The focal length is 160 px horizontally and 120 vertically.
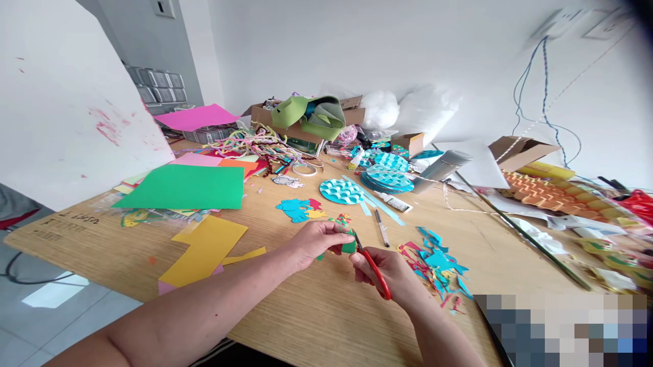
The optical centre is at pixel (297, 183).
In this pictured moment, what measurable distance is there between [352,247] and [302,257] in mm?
85

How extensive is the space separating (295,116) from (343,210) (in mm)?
373

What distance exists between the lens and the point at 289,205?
41.8 cm

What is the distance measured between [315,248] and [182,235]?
10.30 inches

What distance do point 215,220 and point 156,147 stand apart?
1.037ft

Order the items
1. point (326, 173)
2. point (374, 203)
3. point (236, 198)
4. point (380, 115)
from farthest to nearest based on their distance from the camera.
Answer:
1. point (380, 115)
2. point (326, 173)
3. point (374, 203)
4. point (236, 198)

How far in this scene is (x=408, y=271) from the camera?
21.8cm

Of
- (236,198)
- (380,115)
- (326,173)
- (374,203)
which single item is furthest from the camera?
(380,115)

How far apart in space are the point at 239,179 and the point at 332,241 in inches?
13.11

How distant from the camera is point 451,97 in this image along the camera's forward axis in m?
0.73

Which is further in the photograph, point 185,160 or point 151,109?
point 151,109

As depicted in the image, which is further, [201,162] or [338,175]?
[338,175]

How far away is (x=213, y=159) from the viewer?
527mm

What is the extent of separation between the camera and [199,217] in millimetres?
344

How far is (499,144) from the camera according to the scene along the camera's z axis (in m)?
0.79

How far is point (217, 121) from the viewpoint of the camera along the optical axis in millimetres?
650

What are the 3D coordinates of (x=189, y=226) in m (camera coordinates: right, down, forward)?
(-0.221, 0.117, 0.326)

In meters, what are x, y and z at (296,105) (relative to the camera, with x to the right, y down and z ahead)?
(-0.006, -0.292, 0.452)

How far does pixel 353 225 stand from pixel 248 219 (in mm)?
256

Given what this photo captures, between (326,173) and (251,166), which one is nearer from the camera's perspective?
(251,166)

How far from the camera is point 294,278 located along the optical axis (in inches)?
10.88

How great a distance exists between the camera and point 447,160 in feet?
1.56

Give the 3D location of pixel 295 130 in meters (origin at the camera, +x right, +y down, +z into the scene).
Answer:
(-0.010, -0.267, 0.609)
